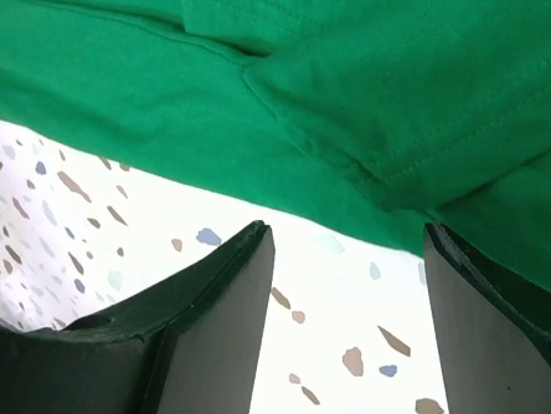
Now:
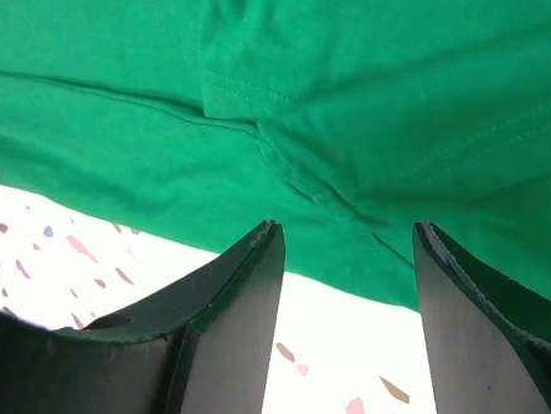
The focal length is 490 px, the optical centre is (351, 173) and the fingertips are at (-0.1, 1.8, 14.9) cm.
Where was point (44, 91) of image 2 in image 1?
[19, 10]
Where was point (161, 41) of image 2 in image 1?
out of view
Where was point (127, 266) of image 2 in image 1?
[119, 205]
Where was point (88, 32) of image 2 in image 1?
out of view
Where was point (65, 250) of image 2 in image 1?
[58, 188]
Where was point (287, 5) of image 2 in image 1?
out of view
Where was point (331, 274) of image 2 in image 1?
[326, 211]
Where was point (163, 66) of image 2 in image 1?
out of view
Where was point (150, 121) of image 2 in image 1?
[129, 40]
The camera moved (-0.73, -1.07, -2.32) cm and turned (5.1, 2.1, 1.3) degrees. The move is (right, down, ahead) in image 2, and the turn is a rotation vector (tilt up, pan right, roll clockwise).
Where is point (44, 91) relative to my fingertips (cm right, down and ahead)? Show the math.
Same point in image 1: (19, 10)
Lens distortion: small
With the camera's turn undone = (19, 10) rotated by (-5.1, -2.1, -1.3) degrees = (-2, 61)
Shift in x = -2 - 44 = -46 px
Pixels from centre = -2 - 351 = -353 px
Depth = (focal length * move right - pixels from centre * move ahead) / shift = (490 * (-0.73) - (-353) * (-2.32)) / (-46) = (-357.7 - 818.96) / (-46) = -1176.66 / (-46) = 25.6 cm
Right of the camera ≈ -16.2 cm
Down from the camera ≈ -4.3 cm
From the fingertips = (right, down, depth) - fingertips = (-16.2, -4.3, 25.6) - (-0.1, 1.8, 14.9) = (-16.1, -6.1, 10.7) cm
Would the fingertips close on that exact spot? no
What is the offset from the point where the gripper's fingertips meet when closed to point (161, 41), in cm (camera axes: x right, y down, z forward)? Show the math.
Same point in image 1: out of view, so can't triangulate
Depth by eye ≈ 20.5 cm
Right of the camera = (x - centre x) * depth / focal length = (161 - 351) * 20.5 / 490 = -7.9 cm
Down from the camera = (y - centre y) * depth / focal length = (41 - 173) * 20.5 / 490 = -5.5 cm
From the fingertips = (right, down, depth) - fingertips = (-7.9, -5.5, 20.5) - (-0.1, 1.8, 14.9) = (-7.8, -7.3, 5.6) cm
Would the fingertips close on that exact spot? no
